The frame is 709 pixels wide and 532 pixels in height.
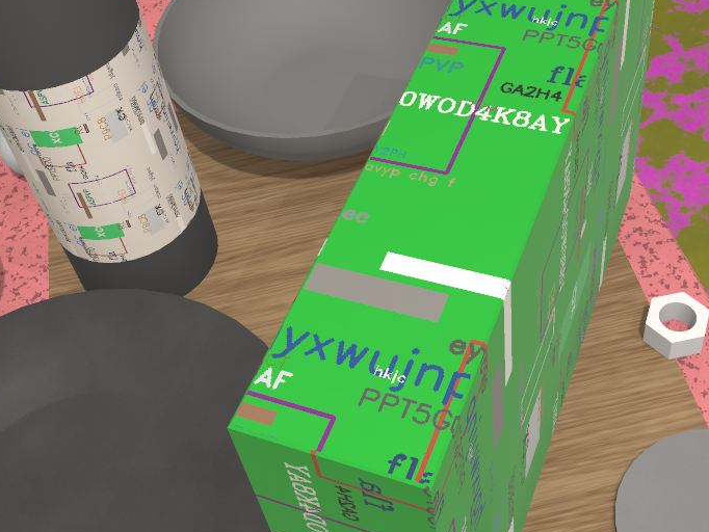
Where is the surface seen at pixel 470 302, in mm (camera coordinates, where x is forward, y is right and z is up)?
(286, 31, -10)

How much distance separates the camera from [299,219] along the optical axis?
561 millimetres

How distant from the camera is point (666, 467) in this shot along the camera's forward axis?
0.443 meters

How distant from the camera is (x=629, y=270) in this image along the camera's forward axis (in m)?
0.514

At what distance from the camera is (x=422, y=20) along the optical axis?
625 millimetres

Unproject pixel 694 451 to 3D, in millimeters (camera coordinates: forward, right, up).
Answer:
(446, 143, -78)

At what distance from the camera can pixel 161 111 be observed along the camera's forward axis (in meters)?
0.468

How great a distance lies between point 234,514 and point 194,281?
0.446 ft

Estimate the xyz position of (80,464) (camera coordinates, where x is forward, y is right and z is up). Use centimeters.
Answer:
(47.8, -12.5, -9.1)

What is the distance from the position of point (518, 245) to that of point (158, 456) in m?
0.243

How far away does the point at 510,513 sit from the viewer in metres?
0.394

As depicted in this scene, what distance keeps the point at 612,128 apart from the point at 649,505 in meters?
0.155

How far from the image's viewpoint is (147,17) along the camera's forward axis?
691 millimetres

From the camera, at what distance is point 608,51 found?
362mm

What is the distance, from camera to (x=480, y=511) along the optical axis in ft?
1.078
